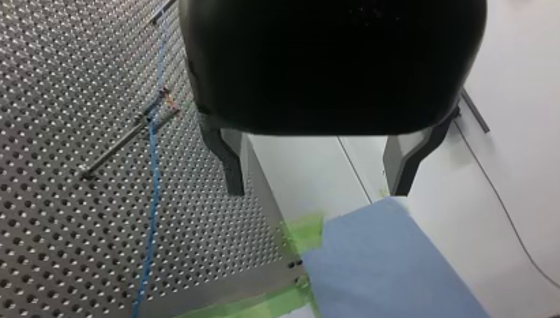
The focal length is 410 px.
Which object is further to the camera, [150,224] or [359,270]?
[359,270]

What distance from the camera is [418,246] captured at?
1.12 metres

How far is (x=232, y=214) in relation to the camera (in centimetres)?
70.9

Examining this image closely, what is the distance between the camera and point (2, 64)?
50.7 cm

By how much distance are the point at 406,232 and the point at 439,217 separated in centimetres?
22.2

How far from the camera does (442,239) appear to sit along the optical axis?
128.6cm

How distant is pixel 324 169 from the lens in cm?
128.4

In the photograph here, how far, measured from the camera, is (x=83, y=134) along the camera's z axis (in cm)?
54.8

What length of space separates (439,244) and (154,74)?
99.9 centimetres

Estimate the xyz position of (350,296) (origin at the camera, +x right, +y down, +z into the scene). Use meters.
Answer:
(0.164, 0.318, 0.947)

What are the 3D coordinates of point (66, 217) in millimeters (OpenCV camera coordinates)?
(-242, 67, 472)

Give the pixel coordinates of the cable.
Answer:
(154, 194)

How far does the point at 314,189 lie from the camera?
1.30 m

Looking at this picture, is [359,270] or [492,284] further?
[492,284]

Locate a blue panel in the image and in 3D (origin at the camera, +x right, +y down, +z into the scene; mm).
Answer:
[394,268], at (292, 278, 1045)

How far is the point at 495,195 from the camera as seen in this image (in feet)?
4.02

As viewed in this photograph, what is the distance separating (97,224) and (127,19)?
0.42 m

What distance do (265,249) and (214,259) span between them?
0.438 ft

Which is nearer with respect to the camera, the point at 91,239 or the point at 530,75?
the point at 91,239
